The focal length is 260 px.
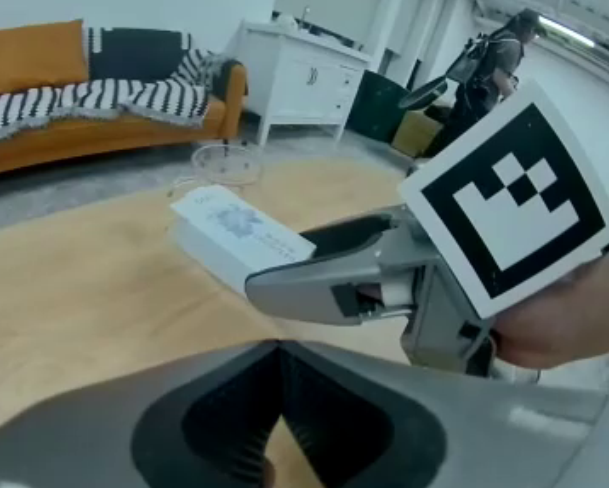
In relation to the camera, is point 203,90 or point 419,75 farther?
point 419,75

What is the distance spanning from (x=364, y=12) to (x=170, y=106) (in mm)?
2679

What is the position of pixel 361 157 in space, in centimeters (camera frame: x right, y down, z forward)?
(50.5, -74.5, 215.3)

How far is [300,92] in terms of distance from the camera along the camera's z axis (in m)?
1.662

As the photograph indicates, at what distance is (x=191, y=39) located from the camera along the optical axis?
4.095ft

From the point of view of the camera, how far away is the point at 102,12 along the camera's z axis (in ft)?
2.728

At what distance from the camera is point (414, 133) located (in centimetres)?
252.0

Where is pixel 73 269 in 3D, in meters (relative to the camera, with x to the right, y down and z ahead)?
(-0.247, 0.034, 0.220)

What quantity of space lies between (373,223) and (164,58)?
1720 millimetres

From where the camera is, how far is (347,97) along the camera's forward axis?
6.742 ft

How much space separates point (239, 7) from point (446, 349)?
84.07 inches

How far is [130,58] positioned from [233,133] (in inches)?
31.05

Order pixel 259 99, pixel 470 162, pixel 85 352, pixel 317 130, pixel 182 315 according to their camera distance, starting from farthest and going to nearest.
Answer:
pixel 317 130
pixel 259 99
pixel 182 315
pixel 85 352
pixel 470 162

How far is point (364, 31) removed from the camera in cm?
242.5

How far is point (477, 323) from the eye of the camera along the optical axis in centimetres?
9.9

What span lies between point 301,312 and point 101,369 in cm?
18.1

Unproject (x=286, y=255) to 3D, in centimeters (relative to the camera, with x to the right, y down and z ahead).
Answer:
(-1.4, 0.9, 20.2)

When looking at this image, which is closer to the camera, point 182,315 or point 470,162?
point 470,162

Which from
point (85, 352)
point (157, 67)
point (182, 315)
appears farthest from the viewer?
point (157, 67)

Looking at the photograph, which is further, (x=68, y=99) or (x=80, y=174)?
(x=80, y=174)

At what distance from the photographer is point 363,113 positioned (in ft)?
8.598

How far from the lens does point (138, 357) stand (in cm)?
19.2

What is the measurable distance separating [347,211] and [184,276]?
1.015 ft
